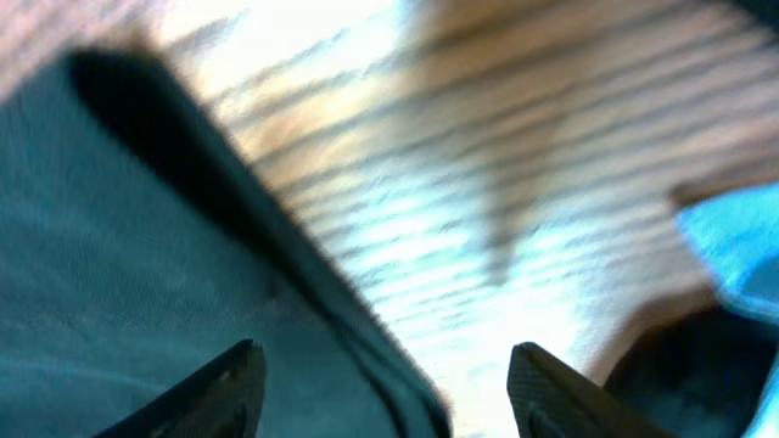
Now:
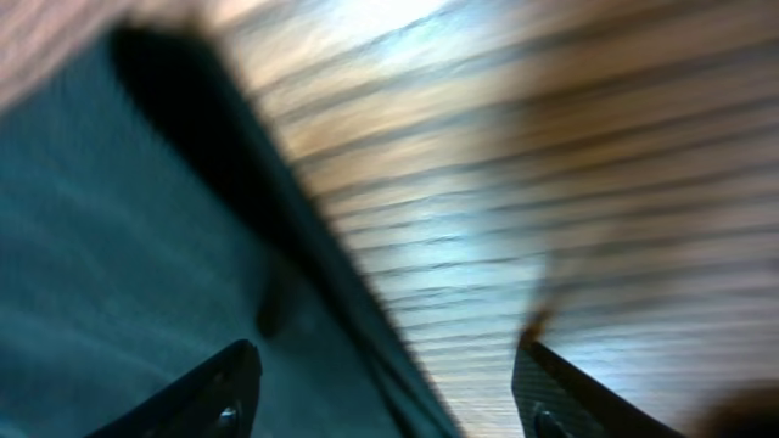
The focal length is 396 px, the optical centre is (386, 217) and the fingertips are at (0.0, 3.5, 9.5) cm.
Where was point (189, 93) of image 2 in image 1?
[144, 109]
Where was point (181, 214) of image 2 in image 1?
[151, 222]
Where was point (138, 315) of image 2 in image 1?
[113, 325]
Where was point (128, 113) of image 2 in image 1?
[93, 132]
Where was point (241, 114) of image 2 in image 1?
[197, 124]
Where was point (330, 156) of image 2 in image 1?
[283, 153]
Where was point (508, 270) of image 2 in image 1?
[455, 235]
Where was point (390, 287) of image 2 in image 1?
[354, 265]
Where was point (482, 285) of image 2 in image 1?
[435, 251]
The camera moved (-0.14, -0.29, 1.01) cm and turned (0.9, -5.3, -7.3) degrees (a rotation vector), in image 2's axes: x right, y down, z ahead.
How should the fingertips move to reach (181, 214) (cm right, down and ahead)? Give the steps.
Match in image 1: (151, 222)
Lens distortion: small, but the point shifts too little to triangulate reliably
Estimated depth ~ 9.9 cm
Right of the camera = (x - centre x) * depth / focal length = (181 - 386) * 9.9 / 396 = -5.1 cm
Down from the camera = (y - centre y) * depth / focal length = (214 - 217) * 9.9 / 396 = -0.1 cm
Offset = (right, down, depth) - fingertips = (-5.1, -0.1, 9.9) - (0.0, 3.5, 9.5) = (-5.1, -3.6, 0.4) cm
Would closing now pinch that exact spot? no
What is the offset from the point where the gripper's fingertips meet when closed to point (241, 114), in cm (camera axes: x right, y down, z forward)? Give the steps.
Match in image 1: (197, 124)
Lens distortion: small, but the point shifts too little to triangulate reliably
Estimated depth ~ 8.0 cm
Right of the camera = (x - centre x) * depth / focal length = (241 - 386) * 8.0 / 396 = -2.9 cm
Down from the camera = (y - centre y) * depth / focal length = (114 - 217) * 8.0 / 396 = -2.1 cm
Offset = (right, down, depth) - fingertips = (-2.9, -2.1, 8.0) - (0.0, 3.5, 9.5) = (-2.9, -5.6, -1.5) cm
Would closing now pinch that exact spot? no
